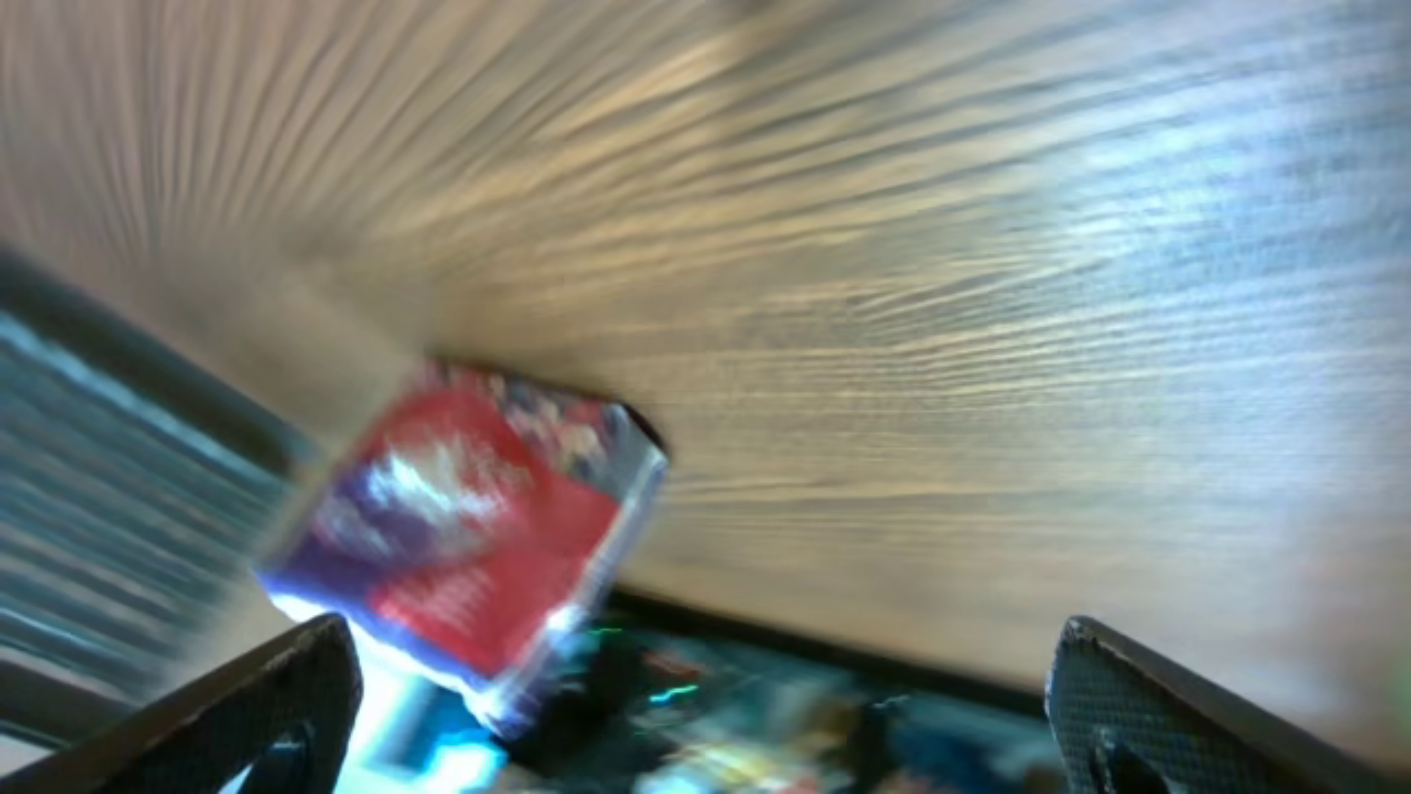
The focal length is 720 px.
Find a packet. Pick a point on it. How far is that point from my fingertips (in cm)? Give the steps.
Where the fingertips would meet: at (697, 656), depth ≈ 9.5 cm
Packet: at (468, 530), depth ≈ 28.4 cm
Forward = object depth - fingertip depth = 28.4 - 9.5 = 18.9 cm
Right of the fingertips ≈ -9.1 cm
Down from the fingertips ≈ 1.9 cm
Distance = √(forward² + right² + down²) = √(18.9² + (-9.1)² + 1.9²) = 21.1 cm
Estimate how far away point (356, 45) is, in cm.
18.6
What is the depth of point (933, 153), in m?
0.139
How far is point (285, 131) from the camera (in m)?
0.237
